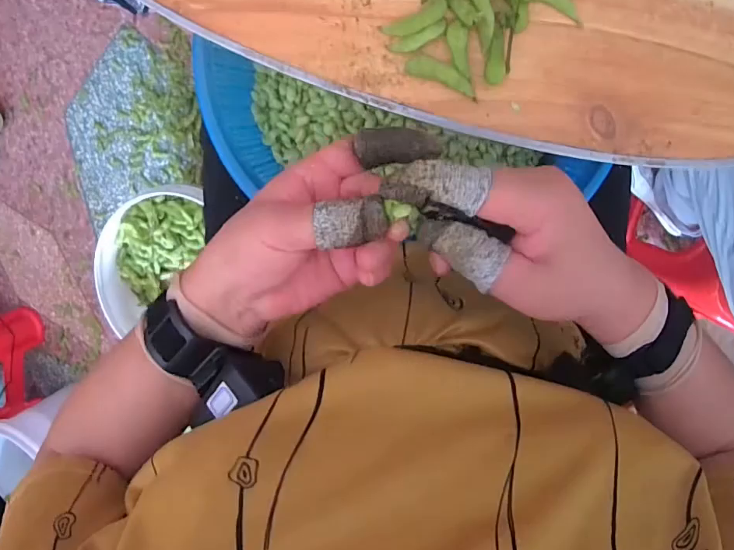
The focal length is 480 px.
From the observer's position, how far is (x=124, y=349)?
0.897 feet

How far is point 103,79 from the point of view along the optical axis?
1018 millimetres

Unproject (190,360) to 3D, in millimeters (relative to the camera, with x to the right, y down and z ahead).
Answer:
(-102, 53, 270)

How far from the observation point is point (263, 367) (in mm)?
259

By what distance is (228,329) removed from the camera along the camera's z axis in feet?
0.879

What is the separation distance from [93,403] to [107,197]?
3.288ft

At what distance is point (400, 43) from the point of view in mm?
252

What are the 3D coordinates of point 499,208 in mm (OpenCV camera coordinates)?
(60, -28, 210)

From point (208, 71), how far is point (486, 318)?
0.329m

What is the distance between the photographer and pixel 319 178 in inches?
10.27

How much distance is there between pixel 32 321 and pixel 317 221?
4.547ft

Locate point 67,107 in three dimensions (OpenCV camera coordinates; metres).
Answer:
(-0.804, -0.437, 1.053)

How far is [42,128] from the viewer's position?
3.527 feet

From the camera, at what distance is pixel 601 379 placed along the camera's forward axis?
253 mm

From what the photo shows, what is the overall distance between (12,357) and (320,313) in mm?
1240

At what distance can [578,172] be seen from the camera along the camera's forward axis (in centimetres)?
42.0
